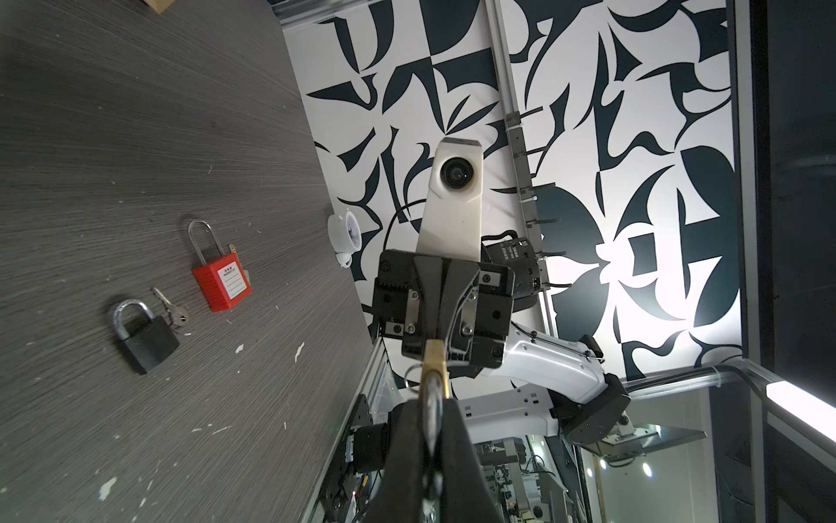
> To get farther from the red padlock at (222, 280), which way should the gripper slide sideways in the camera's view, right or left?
Right
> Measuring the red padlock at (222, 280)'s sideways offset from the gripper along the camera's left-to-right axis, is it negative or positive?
Negative
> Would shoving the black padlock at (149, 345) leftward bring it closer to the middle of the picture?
No
